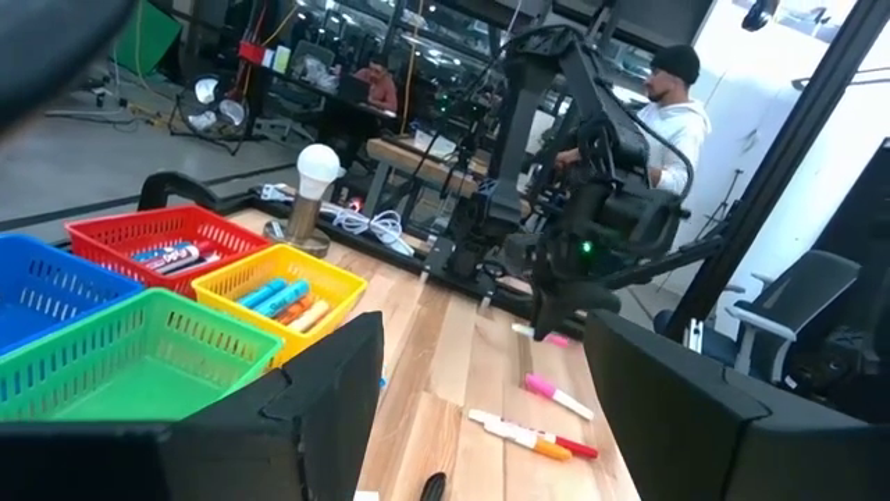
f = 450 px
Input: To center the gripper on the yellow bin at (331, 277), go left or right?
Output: I'm going with left.
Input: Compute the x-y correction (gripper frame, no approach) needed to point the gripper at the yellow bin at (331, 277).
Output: Go 0.142 meters to the left and 0.141 meters down.
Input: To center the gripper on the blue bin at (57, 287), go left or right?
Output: I'm going with left.
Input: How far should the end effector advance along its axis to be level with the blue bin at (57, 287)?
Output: Still 0.219 meters.
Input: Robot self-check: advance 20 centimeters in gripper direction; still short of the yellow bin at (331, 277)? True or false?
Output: True.
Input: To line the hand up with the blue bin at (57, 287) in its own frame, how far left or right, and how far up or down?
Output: The alignment correction needed for the blue bin at (57, 287) in the end effector's frame is 0.315 meters to the left and 0.087 meters down.
